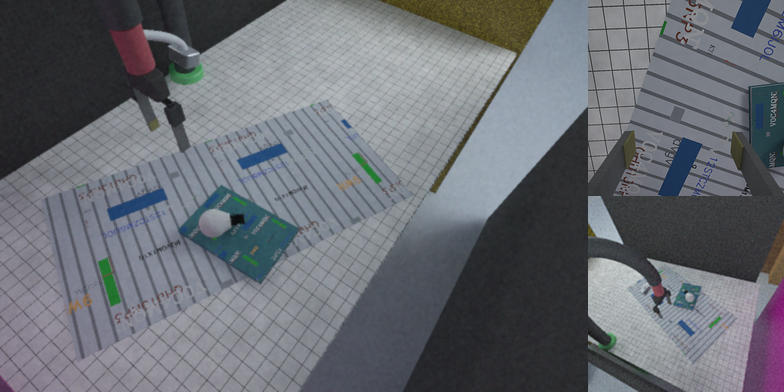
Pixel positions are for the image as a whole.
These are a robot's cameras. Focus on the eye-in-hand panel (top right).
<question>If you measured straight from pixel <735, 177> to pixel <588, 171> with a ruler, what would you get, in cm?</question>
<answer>23.9 centimetres.</answer>
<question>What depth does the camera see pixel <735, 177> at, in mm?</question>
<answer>277 millimetres.</answer>
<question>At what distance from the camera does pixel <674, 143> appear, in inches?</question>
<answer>10.1 inches.</answer>
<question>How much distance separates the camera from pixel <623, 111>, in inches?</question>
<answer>9.5 inches.</answer>
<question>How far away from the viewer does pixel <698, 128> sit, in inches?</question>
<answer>9.9 inches.</answer>
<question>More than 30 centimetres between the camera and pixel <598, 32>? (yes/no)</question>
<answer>No.</answer>
